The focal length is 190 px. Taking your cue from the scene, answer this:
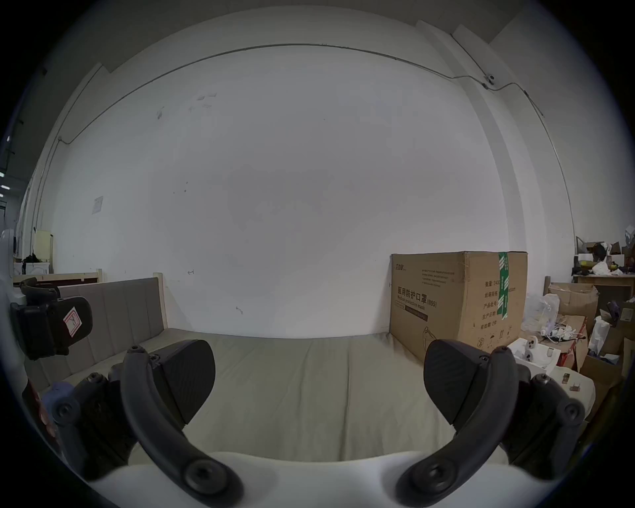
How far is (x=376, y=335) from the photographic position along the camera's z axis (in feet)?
3.390

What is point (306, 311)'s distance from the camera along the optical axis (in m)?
1.057

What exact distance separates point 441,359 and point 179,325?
142.4cm

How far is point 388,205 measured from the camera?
3.619 feet

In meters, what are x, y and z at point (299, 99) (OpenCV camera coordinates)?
(-0.133, -1.154, 1.080)

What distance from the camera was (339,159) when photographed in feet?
3.577

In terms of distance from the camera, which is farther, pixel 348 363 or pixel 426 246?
pixel 426 246

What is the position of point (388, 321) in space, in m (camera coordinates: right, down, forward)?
(0.450, 0.424, 1.088)

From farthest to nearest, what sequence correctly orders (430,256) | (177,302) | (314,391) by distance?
(177,302)
(430,256)
(314,391)

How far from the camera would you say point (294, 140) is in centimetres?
107.6

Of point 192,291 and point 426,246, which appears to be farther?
point 426,246

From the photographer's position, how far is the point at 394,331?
3.308ft

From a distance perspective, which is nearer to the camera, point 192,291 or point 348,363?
point 348,363

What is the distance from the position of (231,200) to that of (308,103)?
90.6cm

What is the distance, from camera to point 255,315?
1.036m

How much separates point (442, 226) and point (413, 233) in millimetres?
263

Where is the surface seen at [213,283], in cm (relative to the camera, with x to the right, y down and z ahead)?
(-63.1, 17.6, 102.5)

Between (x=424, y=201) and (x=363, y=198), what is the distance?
0.452 m

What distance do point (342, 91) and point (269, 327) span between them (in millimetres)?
1767

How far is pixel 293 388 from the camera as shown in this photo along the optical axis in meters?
0.561

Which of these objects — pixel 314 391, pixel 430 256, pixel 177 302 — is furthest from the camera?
pixel 177 302

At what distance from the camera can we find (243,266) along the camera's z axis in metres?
1.042

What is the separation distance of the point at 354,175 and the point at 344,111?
541 mm
